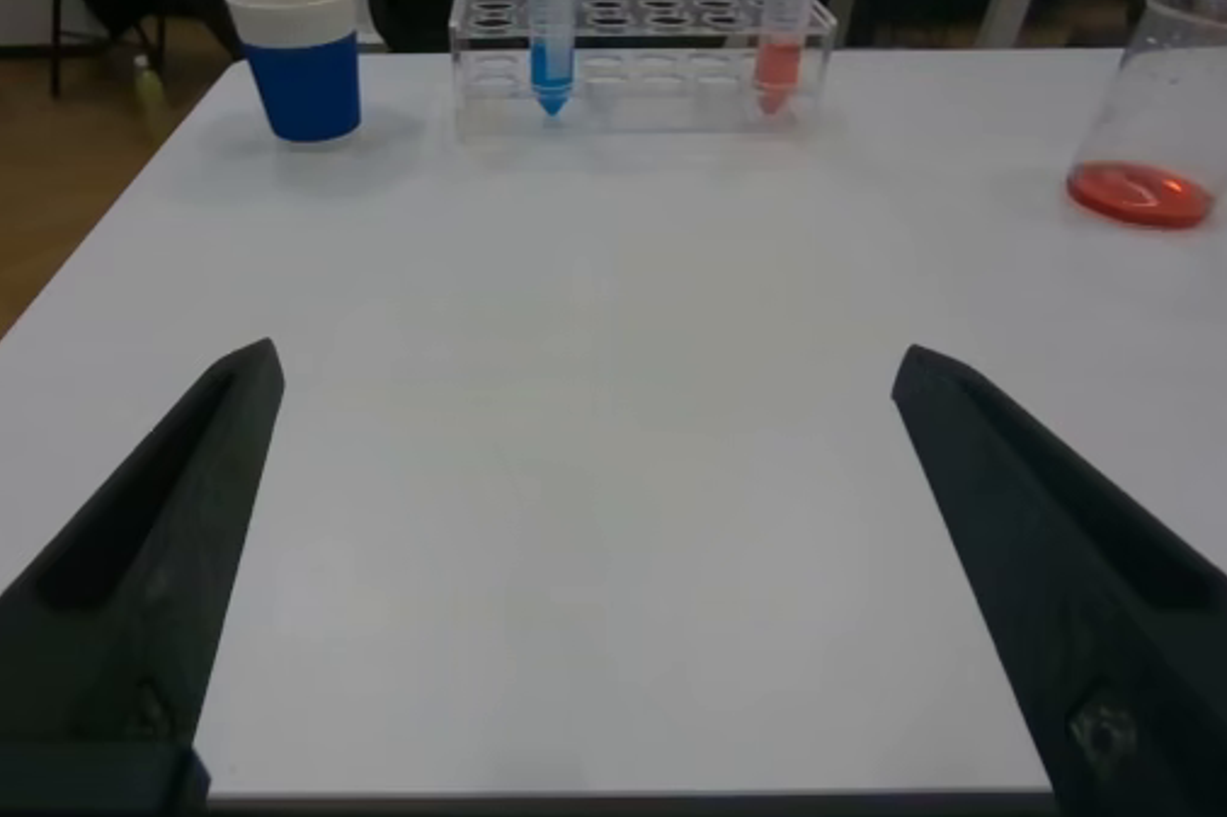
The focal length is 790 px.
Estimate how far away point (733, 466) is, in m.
0.30
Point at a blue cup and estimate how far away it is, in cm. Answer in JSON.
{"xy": [294, 10], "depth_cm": 43.9}
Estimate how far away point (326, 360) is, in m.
0.35
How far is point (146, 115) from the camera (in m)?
2.34
